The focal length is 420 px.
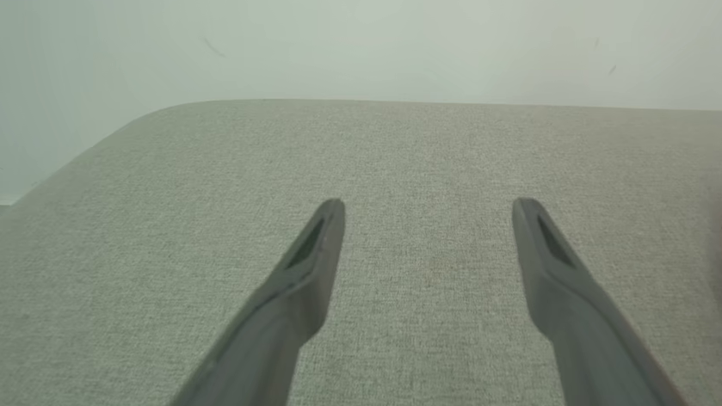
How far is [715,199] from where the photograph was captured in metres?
0.259

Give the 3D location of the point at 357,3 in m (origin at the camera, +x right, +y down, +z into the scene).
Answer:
(-0.003, -0.273, 0.573)

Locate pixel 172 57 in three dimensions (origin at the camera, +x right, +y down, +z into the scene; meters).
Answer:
(-0.273, -0.215, 0.652)

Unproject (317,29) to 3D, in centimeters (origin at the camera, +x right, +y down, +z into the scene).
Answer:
(-5.9, -24.5, 59.9)

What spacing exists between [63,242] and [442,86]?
488mm

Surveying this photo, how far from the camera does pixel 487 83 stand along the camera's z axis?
1.958 ft

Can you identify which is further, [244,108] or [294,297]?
[244,108]

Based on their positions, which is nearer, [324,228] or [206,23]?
[324,228]

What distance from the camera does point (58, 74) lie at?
0.692m

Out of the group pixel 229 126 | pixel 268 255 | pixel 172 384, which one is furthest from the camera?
pixel 229 126

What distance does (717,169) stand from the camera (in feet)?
0.947

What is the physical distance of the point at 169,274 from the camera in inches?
9.98

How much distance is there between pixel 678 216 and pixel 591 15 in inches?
15.93

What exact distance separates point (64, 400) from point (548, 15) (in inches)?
24.48

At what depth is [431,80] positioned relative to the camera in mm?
608

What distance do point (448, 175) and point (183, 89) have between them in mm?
520

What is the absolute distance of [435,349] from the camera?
0.194m

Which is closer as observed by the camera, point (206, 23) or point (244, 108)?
point (244, 108)

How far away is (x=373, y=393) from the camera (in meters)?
0.184

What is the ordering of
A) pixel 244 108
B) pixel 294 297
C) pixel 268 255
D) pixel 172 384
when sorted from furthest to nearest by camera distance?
1. pixel 244 108
2. pixel 268 255
3. pixel 172 384
4. pixel 294 297

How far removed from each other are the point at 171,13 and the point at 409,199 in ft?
1.707

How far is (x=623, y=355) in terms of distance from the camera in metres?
0.060

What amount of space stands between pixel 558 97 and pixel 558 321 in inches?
23.54
